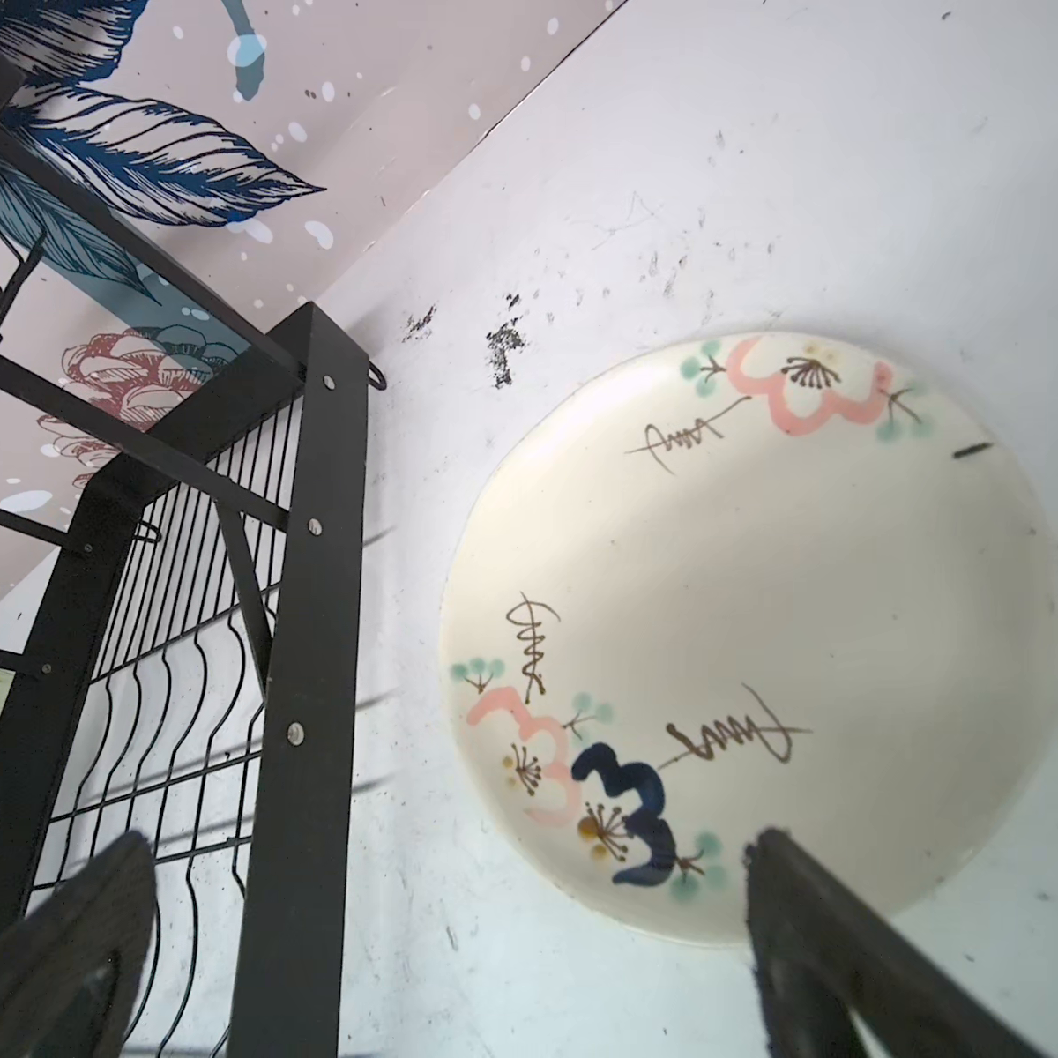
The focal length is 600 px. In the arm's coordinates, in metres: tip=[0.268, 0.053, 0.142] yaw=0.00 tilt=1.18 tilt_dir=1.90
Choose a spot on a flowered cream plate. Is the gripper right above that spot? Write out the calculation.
Flowered cream plate: pixel (750, 597)
Going straight down, the gripper lands at: (690, 895)
Error right in the picture ≈ 0.037 m
Error up in the picture ≈ 0.080 m
Picture right, in the arm's axes = (cos(yaw), sin(yaw)) = (cos(0.00), sin(0.00)) = (1.000, 0.000)
Picture up, in the arm's axes = (-sin(yaw), cos(yaw)) = (0.000, 1.000)
Move = error right × picture right + error up × picture up = 0.037 × (1.000, 0.000) + 0.080 × (0.000, 1.000) = (0.037, 0.080) m
Goal = tip + move = (0.268, 0.053) + (0.037, 0.080) = (0.305, 0.133) m
Distance to move = √(0.037² + 0.080²) = 0.088 m
Lined up (within 0.02 m)? 0.088 ≥ 0.02, so no
